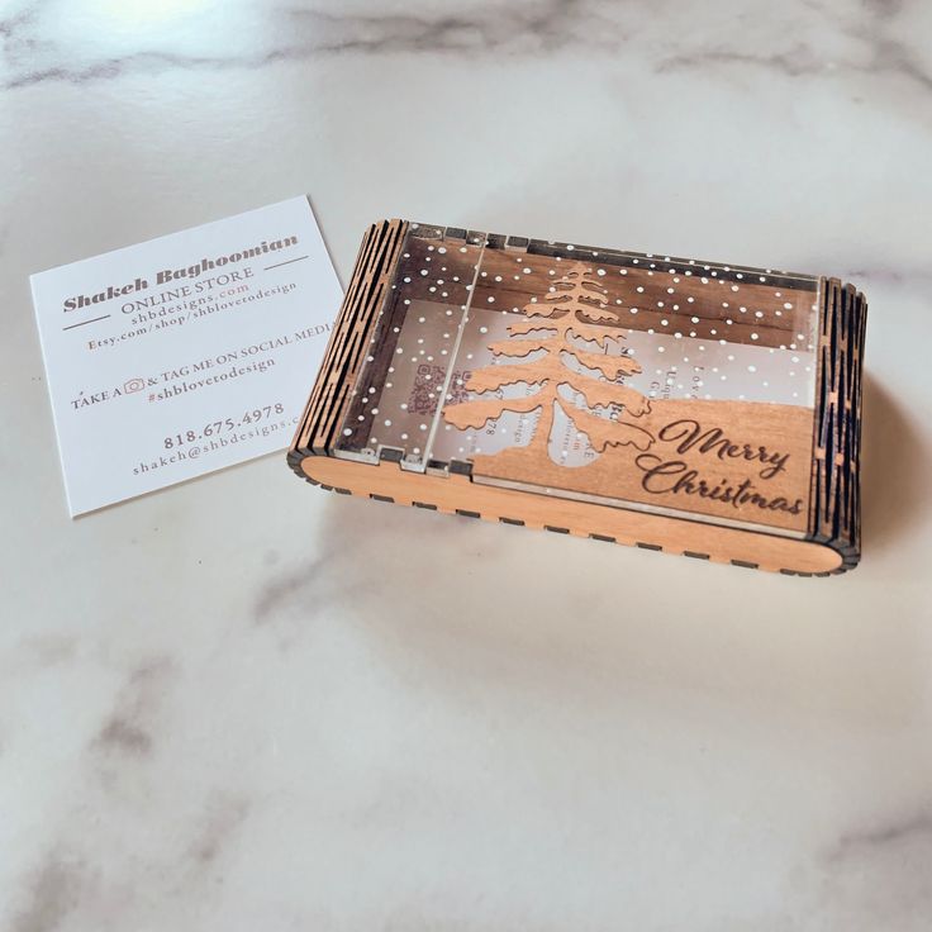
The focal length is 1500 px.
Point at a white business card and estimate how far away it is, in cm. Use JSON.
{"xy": [184, 350], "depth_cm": 34.9}
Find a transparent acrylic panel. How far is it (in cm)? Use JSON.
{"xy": [640, 381], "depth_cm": 30.1}
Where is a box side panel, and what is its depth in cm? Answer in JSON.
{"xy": [838, 423], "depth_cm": 29.3}
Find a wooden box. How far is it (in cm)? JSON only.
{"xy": [598, 398], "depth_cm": 29.8}
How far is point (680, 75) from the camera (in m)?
0.38
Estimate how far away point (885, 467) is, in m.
0.32
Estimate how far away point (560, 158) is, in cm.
37.2
